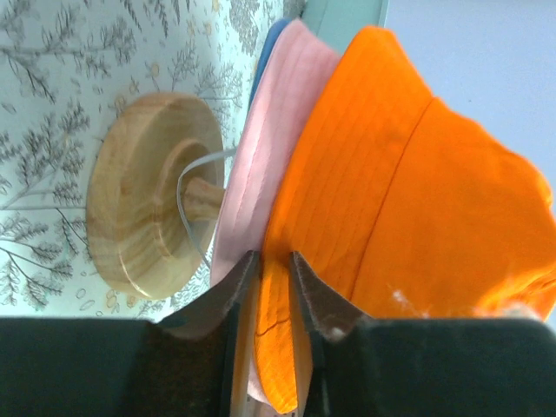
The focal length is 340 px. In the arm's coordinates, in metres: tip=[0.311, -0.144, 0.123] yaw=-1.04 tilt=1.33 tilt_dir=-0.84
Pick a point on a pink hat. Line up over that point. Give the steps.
Pink hat: at (301, 64)
Spot straight below the gripper: (271, 255)
Gap right in the picture ≈ 0.050 m
Gap up in the picture ≈ 0.067 m
Picture right, in the arm's axes = (cos(yaw), sin(yaw)) = (cos(-1.04), sin(-1.04)) = (0.506, -0.862)
Picture up, in the arm's axes = (-sin(yaw), cos(yaw)) = (0.862, 0.506)
Move = gap right × picture right + gap up × picture up = 0.050 × (0.506, -0.862) + 0.067 × (0.862, 0.506) = (0.083, -0.009) m
Goal = tip + move = (0.311, -0.144) + (0.083, -0.009) = (0.394, -0.153) m
Length of the move = √(0.083² + (-0.009)²) = 0.083 m
Already lined up (within 0.02 m)? 0.083 ≥ 0.02, so no
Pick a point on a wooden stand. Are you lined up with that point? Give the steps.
Wooden stand: at (143, 252)
Spot straight below the gripper: (271, 255)
Gap right in the picture ≈ 0.027 m (measured parallel to the ground, though from here the point appears left of the landing spot)
Gap up in the picture ≈ -0.048 m
Picture right, in the arm's axes = (cos(yaw), sin(yaw)) = (cos(-1.04), sin(-1.04)) = (0.506, -0.862)
Picture up, in the arm's axes = (-sin(yaw), cos(yaw)) = (0.862, 0.506)
Move = gap right × picture right + gap up × picture up = 0.027 × (0.506, -0.862) + (-0.048) × (0.862, 0.506) = (-0.028, -0.048) m
Goal = tip + move = (0.311, -0.144) + (-0.028, -0.048) = (0.283, -0.192) m
Length of the move = √((-0.028)² + (-0.048)²) = 0.056 m
Lined up (within 0.02 m)? 0.056 ≥ 0.02, so no
